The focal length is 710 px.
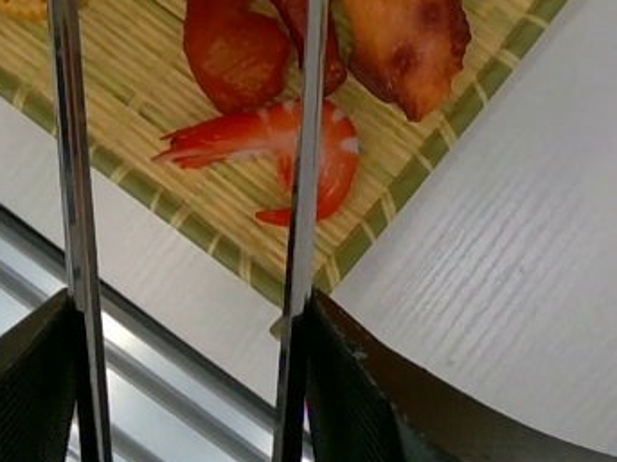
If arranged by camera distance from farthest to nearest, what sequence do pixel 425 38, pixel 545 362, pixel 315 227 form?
pixel 545 362
pixel 315 227
pixel 425 38

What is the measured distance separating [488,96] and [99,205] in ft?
0.509

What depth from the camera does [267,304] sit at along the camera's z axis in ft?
0.937

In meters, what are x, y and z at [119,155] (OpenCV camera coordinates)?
(-0.074, -0.030, 0.270)

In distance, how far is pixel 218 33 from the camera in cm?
25.2

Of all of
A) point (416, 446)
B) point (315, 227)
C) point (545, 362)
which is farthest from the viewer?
point (545, 362)

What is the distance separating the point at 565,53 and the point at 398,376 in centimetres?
20.6

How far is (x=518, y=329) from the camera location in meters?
0.287

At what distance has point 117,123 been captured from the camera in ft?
0.882

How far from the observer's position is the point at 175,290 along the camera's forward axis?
286 mm

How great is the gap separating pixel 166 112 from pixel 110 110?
0.073 feet

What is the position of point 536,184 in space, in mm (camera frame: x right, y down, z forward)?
(84, -18, 278)

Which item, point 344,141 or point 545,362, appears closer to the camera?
point 344,141

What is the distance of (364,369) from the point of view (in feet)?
0.334

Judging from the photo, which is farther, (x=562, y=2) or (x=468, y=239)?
(x=468, y=239)

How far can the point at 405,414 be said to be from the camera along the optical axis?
8.7cm

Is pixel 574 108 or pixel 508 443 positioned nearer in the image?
pixel 508 443

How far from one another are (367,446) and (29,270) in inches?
9.18

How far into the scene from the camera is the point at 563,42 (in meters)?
0.270

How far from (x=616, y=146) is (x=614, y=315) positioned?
0.210ft

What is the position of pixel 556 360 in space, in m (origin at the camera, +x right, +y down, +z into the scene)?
(0.094, 0.049, 0.289)

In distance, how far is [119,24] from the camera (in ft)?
0.867
